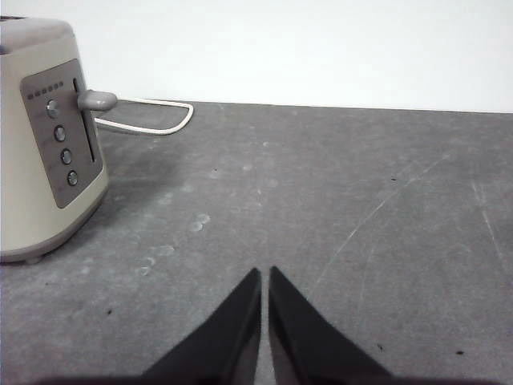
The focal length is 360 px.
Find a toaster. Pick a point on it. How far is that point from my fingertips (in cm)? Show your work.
Where the fingertips would meet: at (265, 278), depth ≈ 12.3 cm
Toaster: at (54, 172), depth ≈ 29.9 cm
Ahead = object depth − fingertip depth = 29.9 − 12.3 = 17.6 cm
Right of the fingertips ≈ -17.3 cm
Down from the fingertips ≈ -4.6 cm
Distance = √(ahead² + right² + down²) = √(17.6² + (-17.3)² + (-4.6)²) = 25.1 cm
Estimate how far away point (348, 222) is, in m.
0.378
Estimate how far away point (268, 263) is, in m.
0.322
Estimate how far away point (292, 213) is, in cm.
39.2
